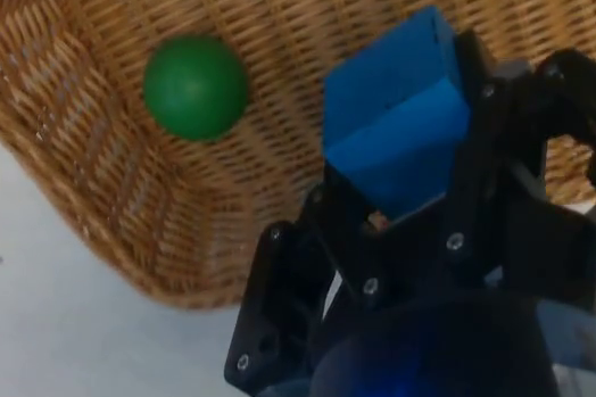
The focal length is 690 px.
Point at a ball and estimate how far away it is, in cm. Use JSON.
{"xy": [197, 85], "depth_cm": 27.7}
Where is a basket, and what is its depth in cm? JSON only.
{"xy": [88, 197], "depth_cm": 30.4}
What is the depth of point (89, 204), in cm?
30.2
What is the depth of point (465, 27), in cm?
30.6
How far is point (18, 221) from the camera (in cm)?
38.2
